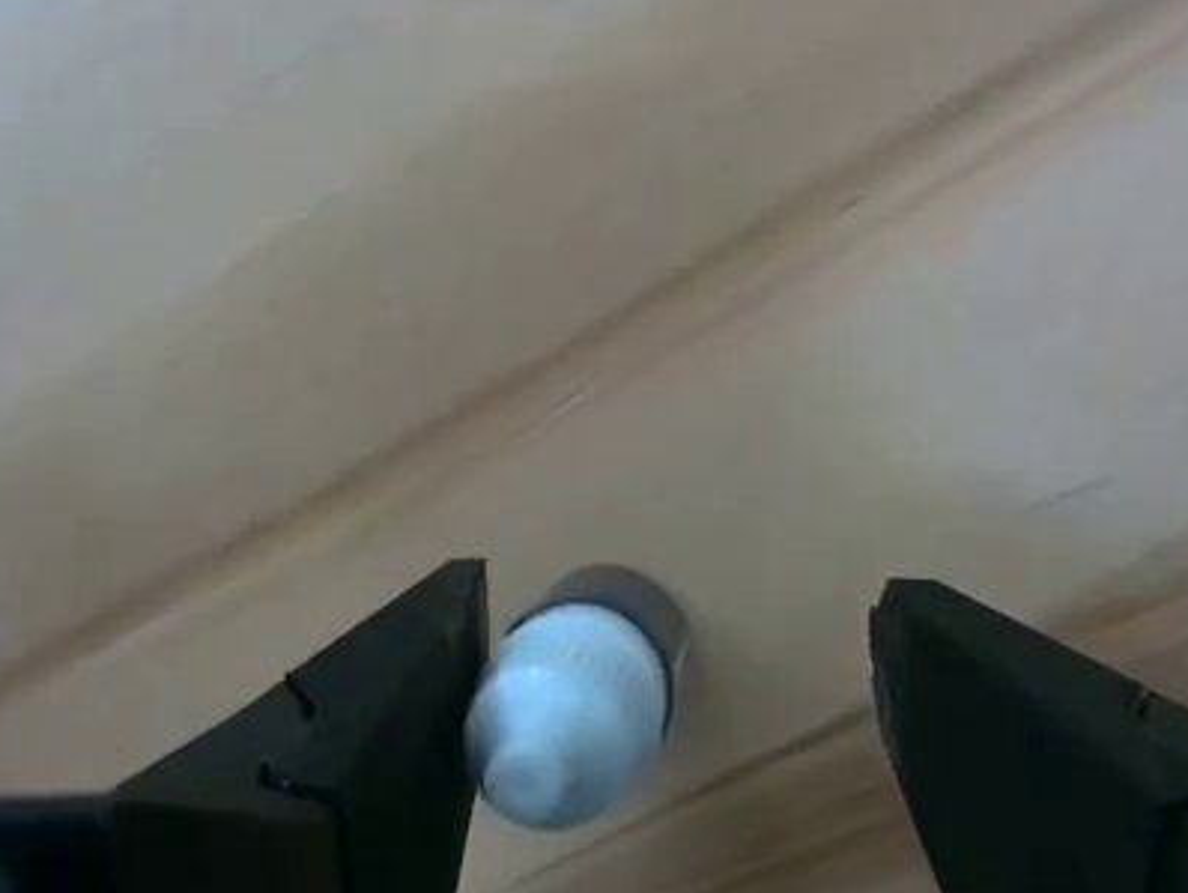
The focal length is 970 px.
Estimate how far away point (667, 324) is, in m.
0.121
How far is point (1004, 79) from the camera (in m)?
0.113
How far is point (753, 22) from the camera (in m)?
0.117
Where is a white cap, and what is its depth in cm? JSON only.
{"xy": [571, 709], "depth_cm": 8.2}
